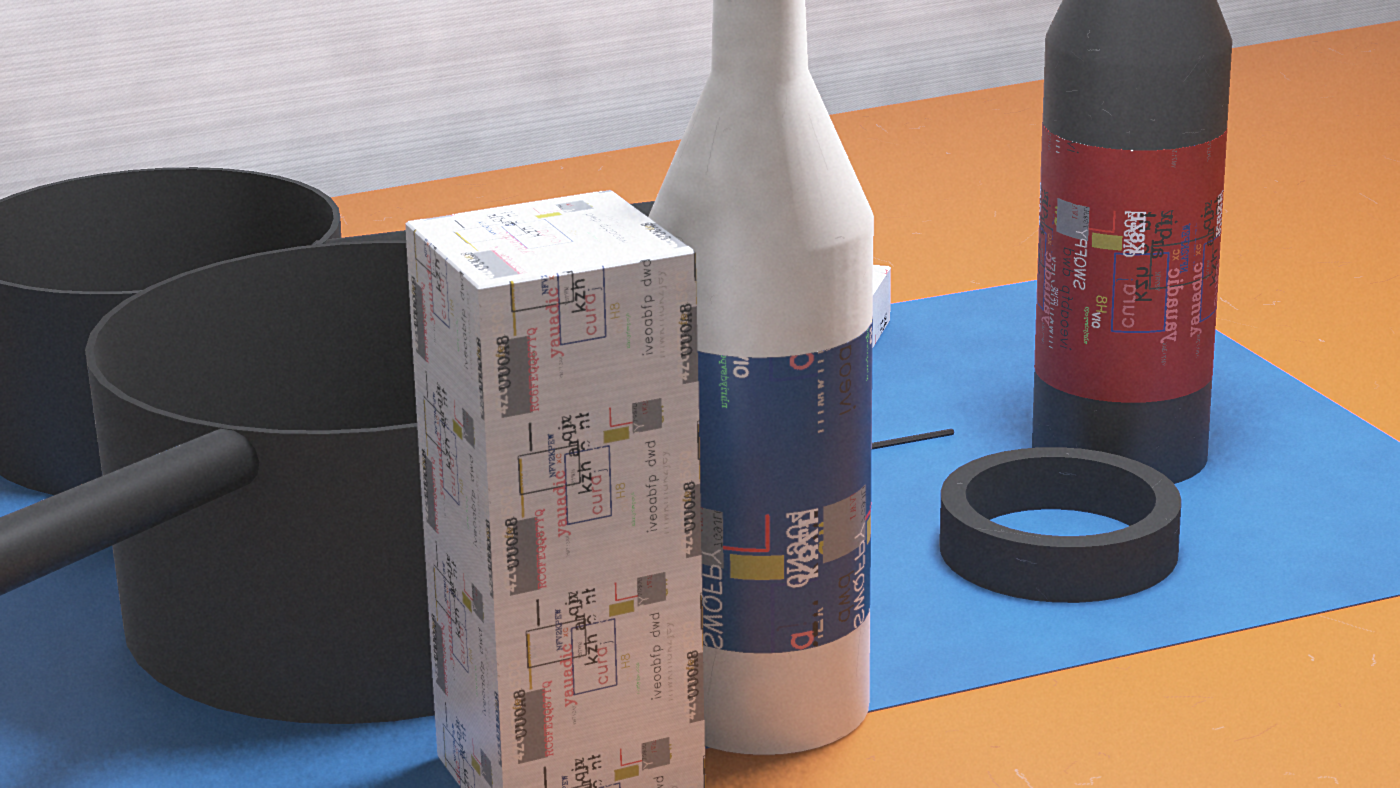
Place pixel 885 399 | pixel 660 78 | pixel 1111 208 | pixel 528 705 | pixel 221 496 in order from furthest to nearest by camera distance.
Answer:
pixel 660 78 → pixel 885 399 → pixel 1111 208 → pixel 221 496 → pixel 528 705

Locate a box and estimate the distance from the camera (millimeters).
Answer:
[560, 494], 871 millimeters

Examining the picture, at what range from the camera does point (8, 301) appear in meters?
1.15

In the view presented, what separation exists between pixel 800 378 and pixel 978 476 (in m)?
0.23

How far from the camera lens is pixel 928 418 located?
4.067 feet

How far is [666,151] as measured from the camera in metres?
1.62

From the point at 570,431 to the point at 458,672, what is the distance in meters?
0.11

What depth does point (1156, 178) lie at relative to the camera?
43.79 inches

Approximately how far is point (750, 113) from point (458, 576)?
0.18 metres

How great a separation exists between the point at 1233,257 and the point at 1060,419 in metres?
0.30

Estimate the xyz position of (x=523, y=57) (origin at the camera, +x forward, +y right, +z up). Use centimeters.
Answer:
(165.2, -10.6, 20.2)

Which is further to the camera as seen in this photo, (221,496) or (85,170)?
(85,170)

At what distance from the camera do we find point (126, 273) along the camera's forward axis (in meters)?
1.30

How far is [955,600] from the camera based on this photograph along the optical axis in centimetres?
107.2

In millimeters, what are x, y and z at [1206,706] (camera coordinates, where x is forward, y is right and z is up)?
(993, 183, -113)

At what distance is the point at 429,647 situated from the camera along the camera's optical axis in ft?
3.23

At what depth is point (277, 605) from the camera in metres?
0.97

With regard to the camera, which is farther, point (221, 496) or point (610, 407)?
point (221, 496)
